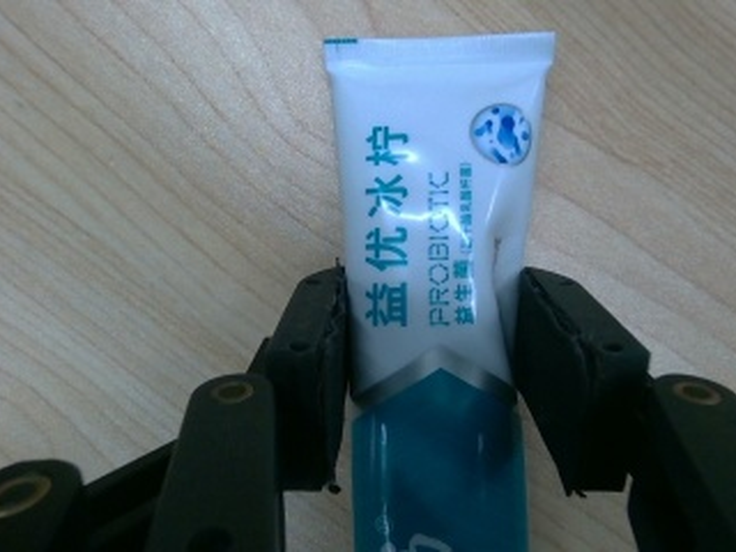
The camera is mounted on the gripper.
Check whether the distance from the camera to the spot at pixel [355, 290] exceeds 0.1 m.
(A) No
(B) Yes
A
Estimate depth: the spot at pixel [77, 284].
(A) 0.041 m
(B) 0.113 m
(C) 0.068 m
B
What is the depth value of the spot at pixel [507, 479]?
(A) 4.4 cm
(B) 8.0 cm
B
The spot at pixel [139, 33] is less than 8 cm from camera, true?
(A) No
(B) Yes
A
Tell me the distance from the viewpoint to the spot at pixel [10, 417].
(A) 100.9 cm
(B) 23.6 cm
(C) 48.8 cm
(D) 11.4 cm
D
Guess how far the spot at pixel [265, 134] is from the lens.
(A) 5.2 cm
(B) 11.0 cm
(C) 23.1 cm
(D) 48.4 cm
B
